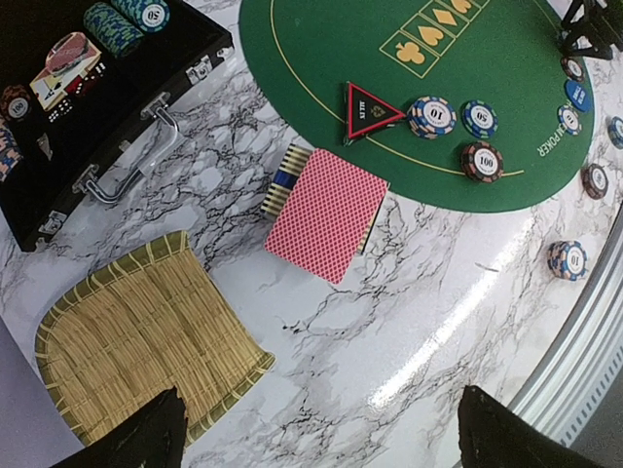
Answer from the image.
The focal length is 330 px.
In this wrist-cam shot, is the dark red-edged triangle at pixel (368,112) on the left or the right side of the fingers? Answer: Right.
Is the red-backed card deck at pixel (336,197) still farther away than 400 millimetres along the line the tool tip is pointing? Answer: No.
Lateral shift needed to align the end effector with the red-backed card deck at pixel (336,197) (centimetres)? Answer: Right by 1.3 centimetres.
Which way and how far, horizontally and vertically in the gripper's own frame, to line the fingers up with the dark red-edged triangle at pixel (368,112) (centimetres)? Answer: Right by 4.5 centimetres, up by 7.6 centimetres.
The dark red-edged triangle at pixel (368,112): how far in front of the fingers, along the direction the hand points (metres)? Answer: 0.243 metres.
